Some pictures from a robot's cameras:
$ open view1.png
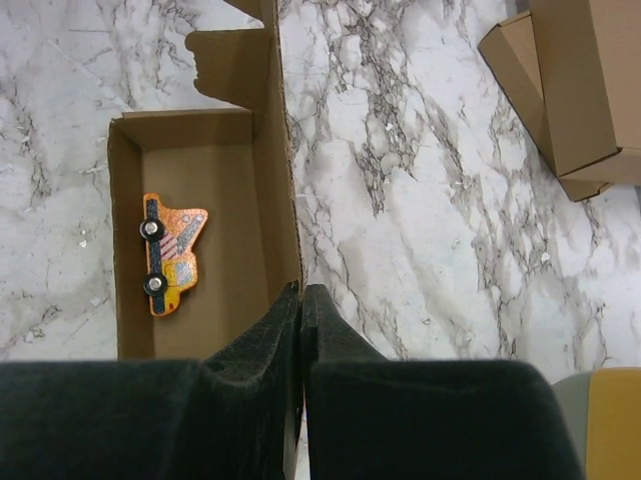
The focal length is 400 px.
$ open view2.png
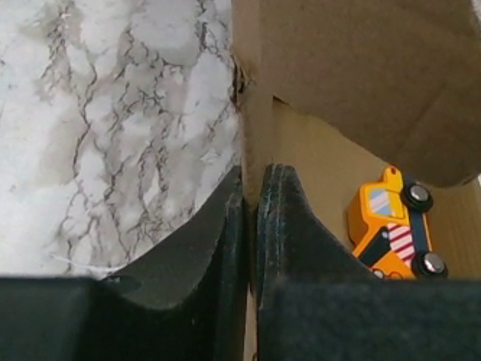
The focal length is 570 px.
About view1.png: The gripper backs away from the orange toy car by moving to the right.
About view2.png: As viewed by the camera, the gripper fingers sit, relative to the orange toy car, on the left.
